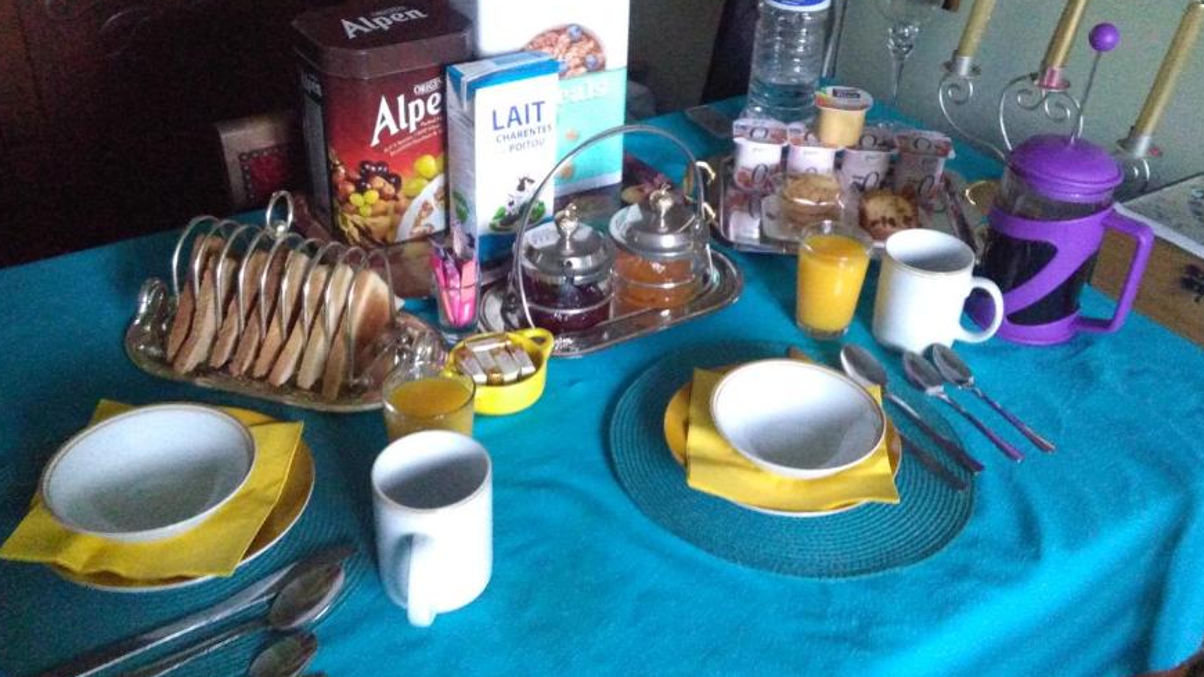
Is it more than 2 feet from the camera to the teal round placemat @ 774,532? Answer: Yep.
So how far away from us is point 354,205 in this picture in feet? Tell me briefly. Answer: Seen from the camera, point 354,205 lies at a depth of 5.3 feet.
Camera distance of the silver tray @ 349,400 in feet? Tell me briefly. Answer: The distance from the camera to the silver tray @ 349,400 is 4.7 feet.
